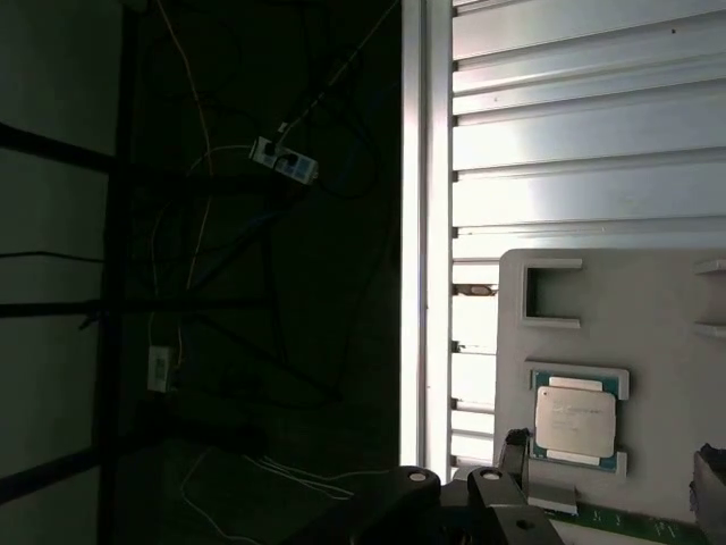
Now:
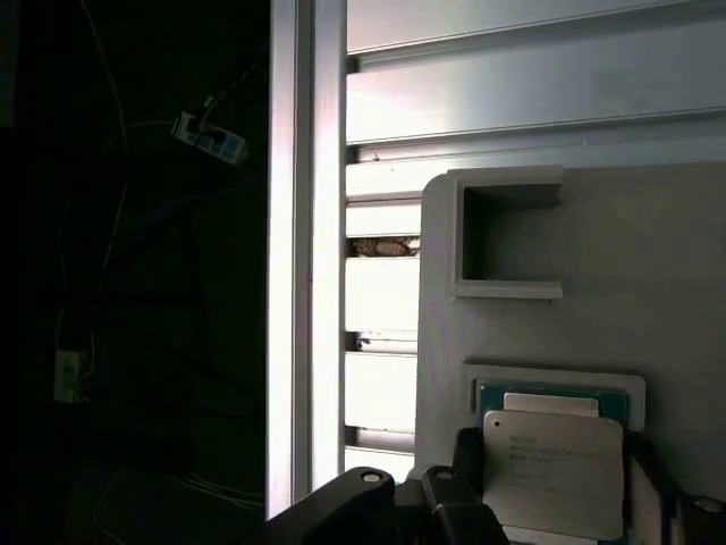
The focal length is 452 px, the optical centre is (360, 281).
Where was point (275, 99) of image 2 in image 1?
[405, 193]
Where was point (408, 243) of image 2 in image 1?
[491, 287]
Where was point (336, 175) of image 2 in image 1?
[446, 244]
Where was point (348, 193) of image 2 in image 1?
[454, 256]
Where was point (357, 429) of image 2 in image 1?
[457, 401]
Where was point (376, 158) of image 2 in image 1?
[470, 233]
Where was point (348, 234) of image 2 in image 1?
[454, 281]
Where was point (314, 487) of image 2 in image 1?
[431, 434]
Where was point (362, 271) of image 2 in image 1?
[462, 304]
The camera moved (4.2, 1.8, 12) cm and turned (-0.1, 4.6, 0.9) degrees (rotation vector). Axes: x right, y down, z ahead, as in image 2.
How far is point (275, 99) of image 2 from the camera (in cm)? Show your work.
In image 1: (405, 193)
Lens distortion: small
Without the rotation = (405, 193) rotated by (0.1, -4.6, -0.9) degrees = (367, 192)
Parallax in y = 192 - 99 = 93 px
Pixels from centre = 192 - 281 = -89 px
Depth = (focal length * move down - pixels from centre * move ahead) / parallax = (452 * 1.8 - (-89) * 12) / 93 = (813.6 - (-1068)) / 93 = 1881.6 / 93 = 20.2 cm
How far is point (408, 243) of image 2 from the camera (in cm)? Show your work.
In image 1: (491, 287)
Lens distortion: small
Without the rotation = (491, 287) rotated by (0.1, -4.6, -0.9) degrees = (453, 284)
Parallax in x = 453 - 408 = 45 px
Pixels from centre = 453 - 360 = 93 px
Depth = (focal length * move right - pixels from centre * move ahead) / parallax = (452 * 4.2 - 93 * 12) / 45 = (1898.4 - 1116) / 45 = 782.4 / 45 = 17.4 cm
